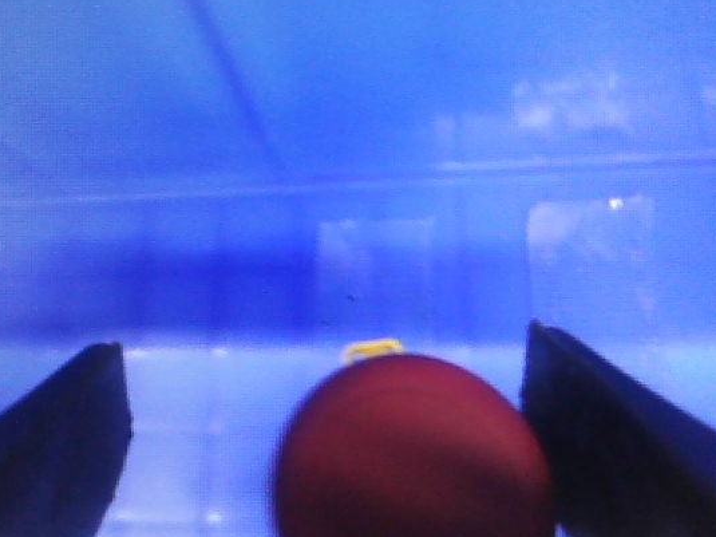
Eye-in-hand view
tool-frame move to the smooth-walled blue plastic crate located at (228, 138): left 0.021m, up 0.034m, forward 0.044m
